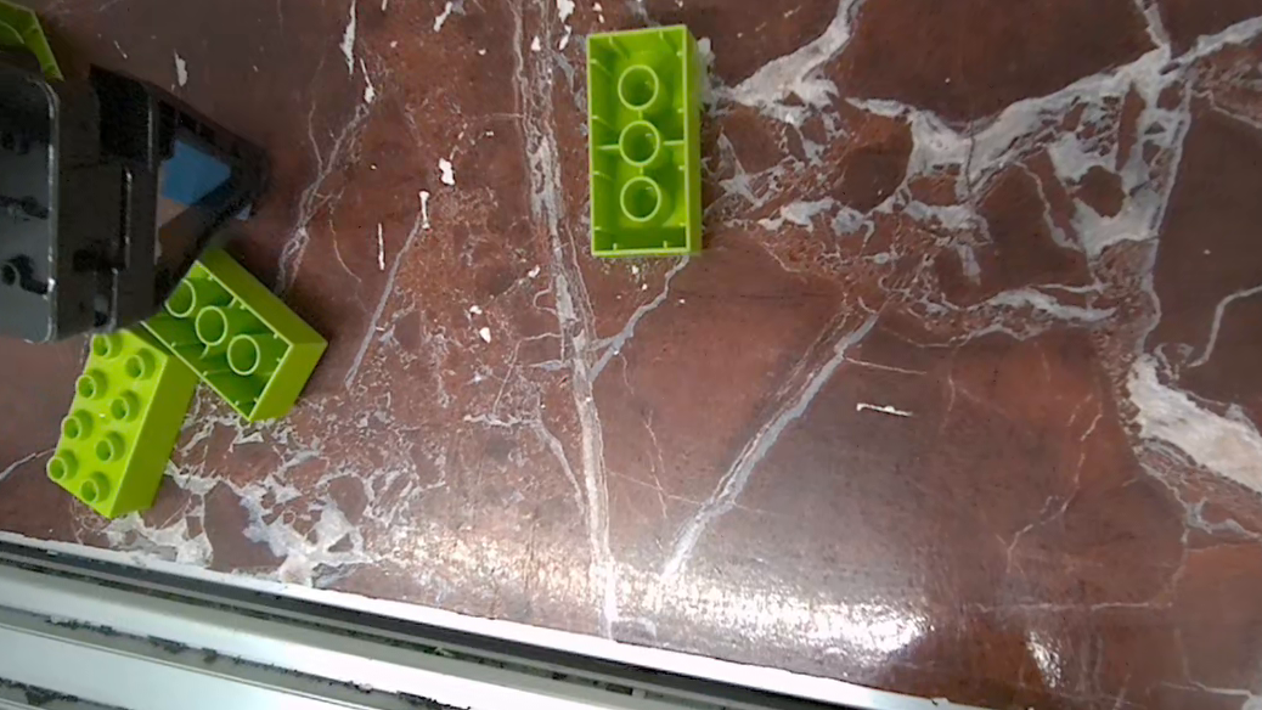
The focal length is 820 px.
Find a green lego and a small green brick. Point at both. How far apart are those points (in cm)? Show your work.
Green lego: at (638, 65), depth ~ 25.3 cm
Small green brick: at (136, 388), depth ~ 30.1 cm
Offset across the image ~ 20.9 cm
Depth offset = 30.1 - 25.3 = 4.8 cm
Straight-line distance = sqrt(offset across the image**2 + depth offset**2) = sqrt(20.9**2 + 4.8**2) = 21.4 cm
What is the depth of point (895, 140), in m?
0.26
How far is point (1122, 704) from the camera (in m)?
0.25
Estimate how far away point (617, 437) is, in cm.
28.1
